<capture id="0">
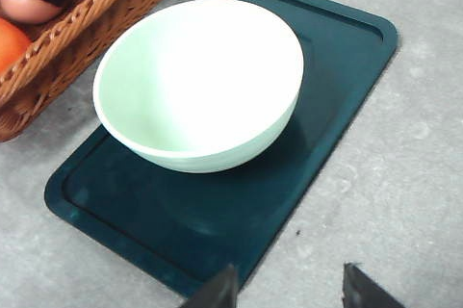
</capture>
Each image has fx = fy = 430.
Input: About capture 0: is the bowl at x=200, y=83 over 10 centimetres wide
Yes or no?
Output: yes
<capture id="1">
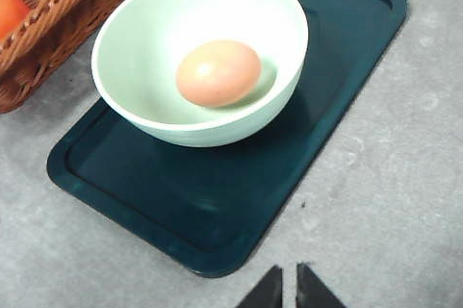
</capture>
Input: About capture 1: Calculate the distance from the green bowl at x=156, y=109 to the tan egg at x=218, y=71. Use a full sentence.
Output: Measured point to point, the green bowl at x=156, y=109 and the tan egg at x=218, y=71 are 5.0 centimetres apart.
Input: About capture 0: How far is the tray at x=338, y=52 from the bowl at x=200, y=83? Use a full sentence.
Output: Measured in 3D, the distance from the tray at x=338, y=52 to the bowl at x=200, y=83 is 11.4 centimetres.
